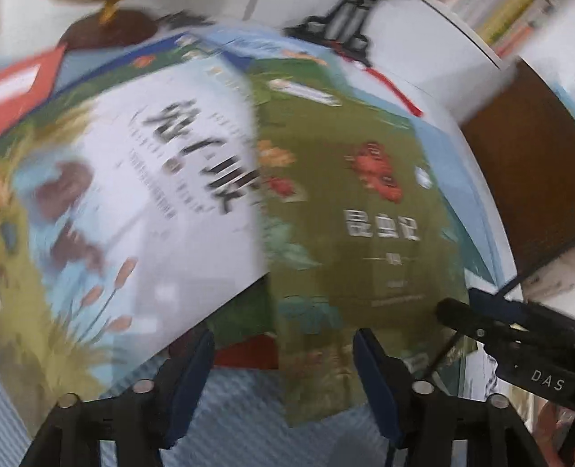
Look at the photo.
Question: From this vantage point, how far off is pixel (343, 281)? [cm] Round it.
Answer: 13 centimetres.

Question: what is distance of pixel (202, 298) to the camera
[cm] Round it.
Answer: 11 centimetres.

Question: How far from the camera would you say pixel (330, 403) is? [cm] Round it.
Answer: 11 centimetres.

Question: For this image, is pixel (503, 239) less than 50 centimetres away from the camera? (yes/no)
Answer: Yes.

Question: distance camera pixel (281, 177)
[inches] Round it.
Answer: 6 inches.

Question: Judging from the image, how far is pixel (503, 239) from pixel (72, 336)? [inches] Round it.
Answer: 19 inches.

